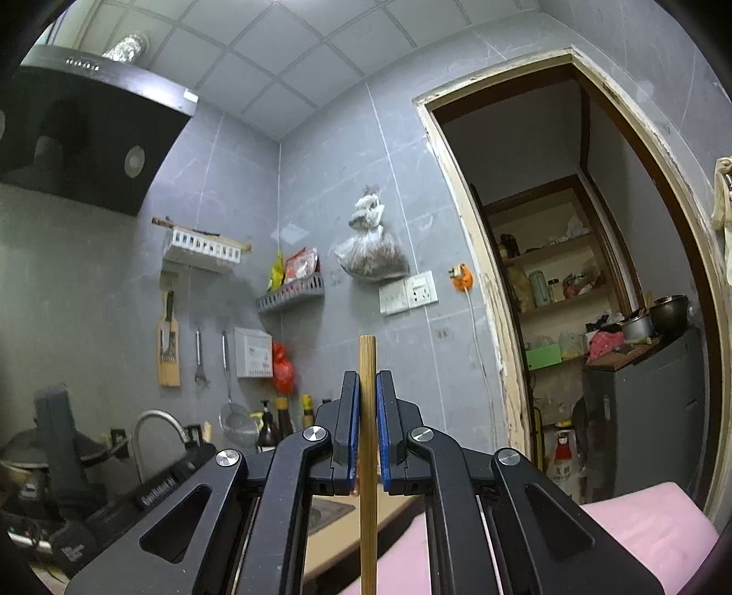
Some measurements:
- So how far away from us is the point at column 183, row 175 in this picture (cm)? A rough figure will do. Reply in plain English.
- The distance between the lens and the point at column 183, row 175 is 82 cm.
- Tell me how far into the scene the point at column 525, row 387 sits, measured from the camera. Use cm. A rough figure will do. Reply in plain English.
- In camera coordinates, the point at column 525, row 387 has a depth of 63 cm.
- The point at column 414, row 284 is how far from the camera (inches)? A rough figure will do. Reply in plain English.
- The point at column 414, row 284 appears at a camera distance of 30 in.
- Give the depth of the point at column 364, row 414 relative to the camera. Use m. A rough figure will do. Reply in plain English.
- Looking through the camera, the point at column 364, row 414 is about 0.11 m away.
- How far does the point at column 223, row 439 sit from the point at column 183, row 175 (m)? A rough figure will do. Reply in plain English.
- The distance separating the point at column 183, row 175 and the point at column 223, row 439 is roughly 0.94 m.
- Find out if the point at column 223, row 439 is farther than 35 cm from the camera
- Yep.
